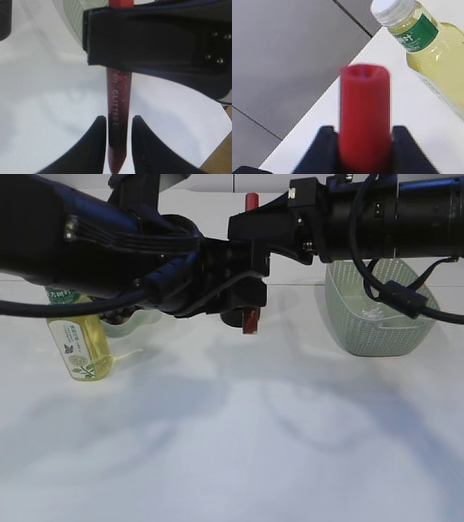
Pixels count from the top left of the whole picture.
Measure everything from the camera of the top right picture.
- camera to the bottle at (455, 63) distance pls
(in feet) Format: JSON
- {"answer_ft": 1.3}
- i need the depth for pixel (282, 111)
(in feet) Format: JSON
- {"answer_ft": 4.0}
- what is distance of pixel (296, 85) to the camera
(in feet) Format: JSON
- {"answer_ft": 3.9}
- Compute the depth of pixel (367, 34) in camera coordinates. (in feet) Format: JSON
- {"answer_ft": 4.0}
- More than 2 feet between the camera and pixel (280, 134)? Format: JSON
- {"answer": true}
